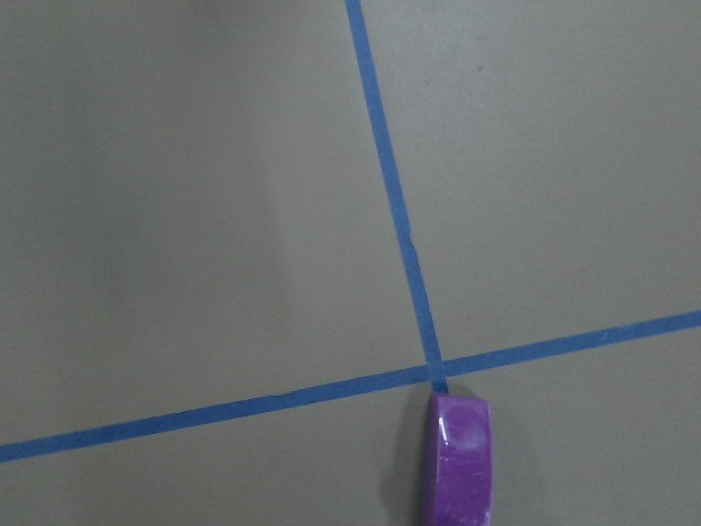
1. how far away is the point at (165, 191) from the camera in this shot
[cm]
Somewhere near 32.8 centimeters.
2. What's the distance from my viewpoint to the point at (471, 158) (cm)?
Estimated at 33.7 centimeters.
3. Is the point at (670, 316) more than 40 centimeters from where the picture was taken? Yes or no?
No
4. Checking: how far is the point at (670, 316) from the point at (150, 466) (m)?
About 0.339 meters apart.
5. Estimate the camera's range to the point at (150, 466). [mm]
307 millimeters from the camera.
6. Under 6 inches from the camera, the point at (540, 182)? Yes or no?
No
